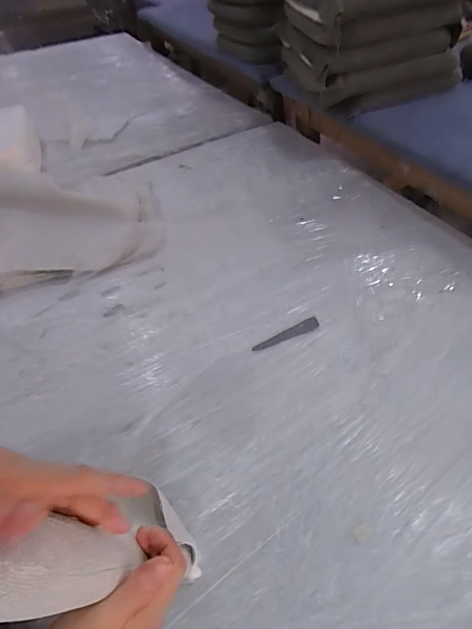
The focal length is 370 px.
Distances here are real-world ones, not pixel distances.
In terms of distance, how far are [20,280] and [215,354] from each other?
0.580m

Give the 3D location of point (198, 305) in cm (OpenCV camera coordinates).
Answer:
(-8.4, -2.0, 89.1)

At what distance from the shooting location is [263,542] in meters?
0.536

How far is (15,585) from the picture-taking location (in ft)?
0.787

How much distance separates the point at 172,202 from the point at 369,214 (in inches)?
23.85

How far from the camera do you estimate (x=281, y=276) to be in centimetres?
91.1

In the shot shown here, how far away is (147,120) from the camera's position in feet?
5.503

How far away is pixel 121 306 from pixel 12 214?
0.609 metres

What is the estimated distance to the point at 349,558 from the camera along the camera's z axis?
1.631ft

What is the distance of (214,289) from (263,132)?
81.0cm

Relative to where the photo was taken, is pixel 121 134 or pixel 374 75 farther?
pixel 121 134

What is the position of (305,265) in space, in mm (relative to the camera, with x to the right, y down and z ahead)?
(177, -122, 933)

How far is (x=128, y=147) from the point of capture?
1.481 meters

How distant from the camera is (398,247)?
0.925 m

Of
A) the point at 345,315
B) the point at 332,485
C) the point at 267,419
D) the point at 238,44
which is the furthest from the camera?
the point at 238,44

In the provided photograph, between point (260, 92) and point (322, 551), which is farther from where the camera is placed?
point (260, 92)

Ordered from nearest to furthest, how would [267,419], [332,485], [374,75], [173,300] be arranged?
[332,485] → [267,419] → [173,300] → [374,75]

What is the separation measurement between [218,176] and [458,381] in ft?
3.180

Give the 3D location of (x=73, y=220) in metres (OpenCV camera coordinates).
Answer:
(-0.474, -0.276, 1.183)

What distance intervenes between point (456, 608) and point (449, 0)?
134.6 cm

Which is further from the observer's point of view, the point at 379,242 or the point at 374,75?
the point at 374,75

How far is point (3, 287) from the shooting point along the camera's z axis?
1.007 metres

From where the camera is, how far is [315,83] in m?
1.147
